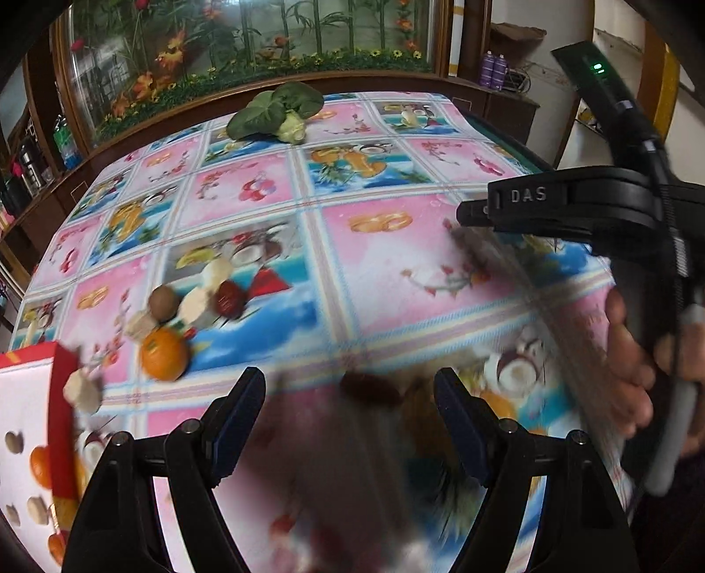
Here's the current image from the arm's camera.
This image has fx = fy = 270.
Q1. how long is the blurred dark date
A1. I'd say 0.033 metres.

